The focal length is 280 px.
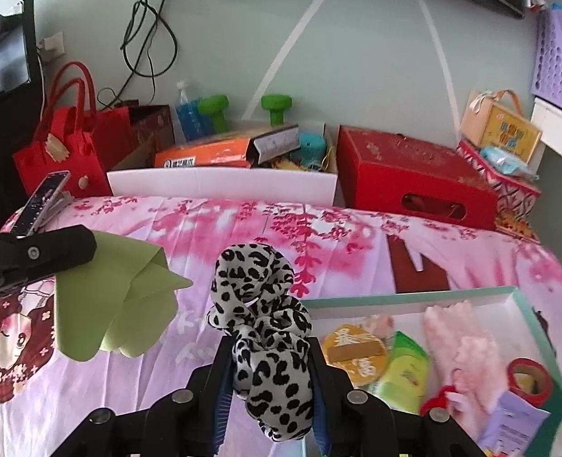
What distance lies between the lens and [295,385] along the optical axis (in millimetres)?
83

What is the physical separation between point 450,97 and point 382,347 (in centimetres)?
70.4

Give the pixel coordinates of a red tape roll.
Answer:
[526, 377]

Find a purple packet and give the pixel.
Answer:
(513, 422)

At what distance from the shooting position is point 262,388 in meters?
0.080

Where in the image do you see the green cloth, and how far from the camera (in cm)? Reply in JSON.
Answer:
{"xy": [112, 295], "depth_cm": 11.2}

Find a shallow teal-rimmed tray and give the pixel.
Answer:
(528,312)

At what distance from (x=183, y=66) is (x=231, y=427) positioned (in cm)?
74.6

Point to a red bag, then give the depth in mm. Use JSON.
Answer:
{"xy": [63, 152], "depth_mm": 428}

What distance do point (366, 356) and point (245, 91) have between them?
0.654 m

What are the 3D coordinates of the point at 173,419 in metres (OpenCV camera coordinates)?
(-0.030, 0.053, 0.060)

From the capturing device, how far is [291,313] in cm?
11.8

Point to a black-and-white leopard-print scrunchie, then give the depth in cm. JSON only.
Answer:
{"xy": [265, 327], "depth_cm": 10.7}

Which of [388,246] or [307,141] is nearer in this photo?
[388,246]

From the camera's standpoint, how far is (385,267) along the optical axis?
0.315 meters

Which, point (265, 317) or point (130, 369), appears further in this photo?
point (130, 369)

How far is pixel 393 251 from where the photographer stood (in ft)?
1.113

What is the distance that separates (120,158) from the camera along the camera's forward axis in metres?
0.483

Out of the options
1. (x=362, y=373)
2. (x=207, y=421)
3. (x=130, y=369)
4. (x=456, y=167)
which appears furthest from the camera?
(x=456, y=167)

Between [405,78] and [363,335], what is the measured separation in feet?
2.137

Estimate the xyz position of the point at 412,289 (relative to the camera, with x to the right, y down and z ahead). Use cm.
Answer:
(15.3, 6.5, 29.0)

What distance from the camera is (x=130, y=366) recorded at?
0.649 feet

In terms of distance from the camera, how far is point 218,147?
43.4 cm
